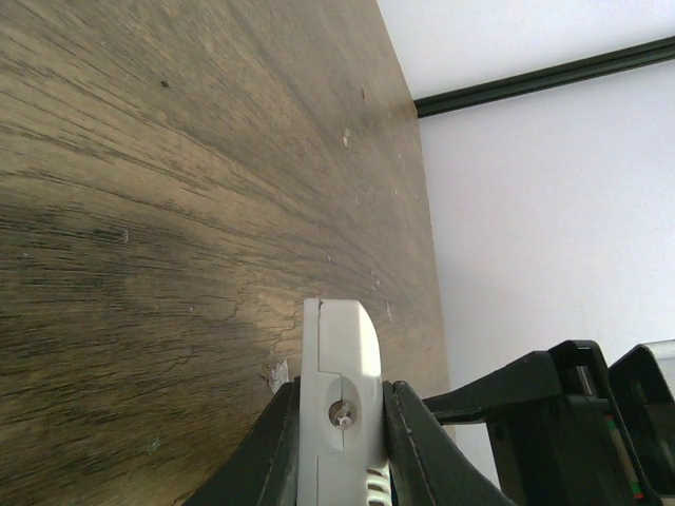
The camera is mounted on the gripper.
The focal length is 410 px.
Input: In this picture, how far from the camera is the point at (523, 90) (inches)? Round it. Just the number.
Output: 31
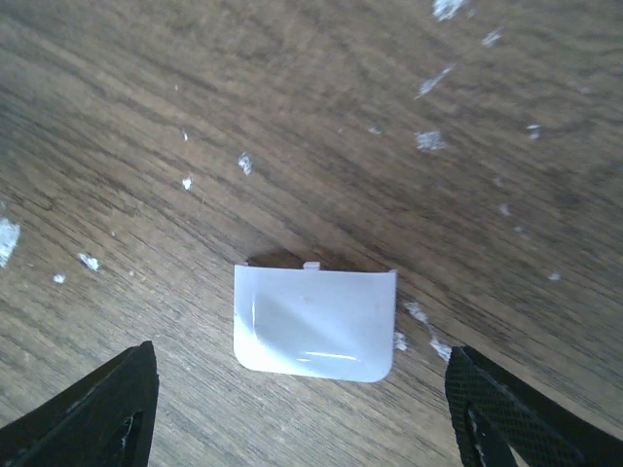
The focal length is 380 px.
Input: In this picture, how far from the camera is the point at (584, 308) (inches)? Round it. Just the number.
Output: 5
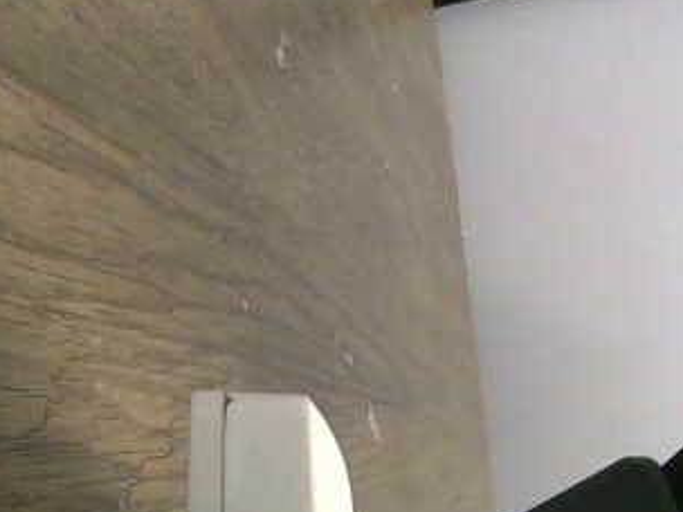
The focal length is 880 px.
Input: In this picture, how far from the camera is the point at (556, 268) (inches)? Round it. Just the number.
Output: 31
